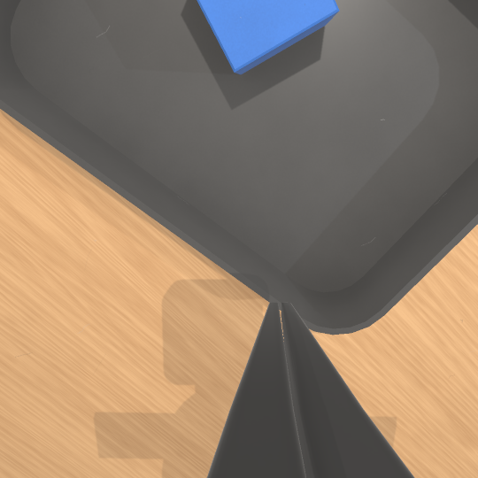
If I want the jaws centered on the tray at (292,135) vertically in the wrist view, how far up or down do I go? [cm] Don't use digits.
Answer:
Up: four centimetres.
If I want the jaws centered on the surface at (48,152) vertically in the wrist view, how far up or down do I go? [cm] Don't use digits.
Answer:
Up: three centimetres.
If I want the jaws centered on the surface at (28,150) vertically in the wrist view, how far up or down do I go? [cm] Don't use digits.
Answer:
Up: three centimetres.
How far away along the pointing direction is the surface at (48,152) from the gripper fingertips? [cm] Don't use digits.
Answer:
Thirteen centimetres.
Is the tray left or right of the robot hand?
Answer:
Right.
